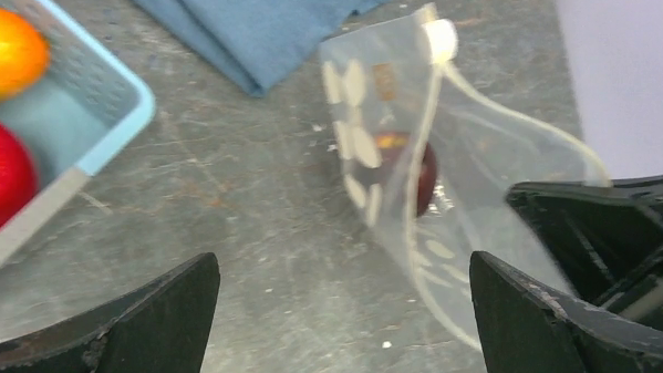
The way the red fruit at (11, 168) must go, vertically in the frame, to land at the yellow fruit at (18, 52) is up.
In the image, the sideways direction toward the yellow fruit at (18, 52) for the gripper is left.
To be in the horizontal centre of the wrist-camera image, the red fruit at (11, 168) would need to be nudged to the right.
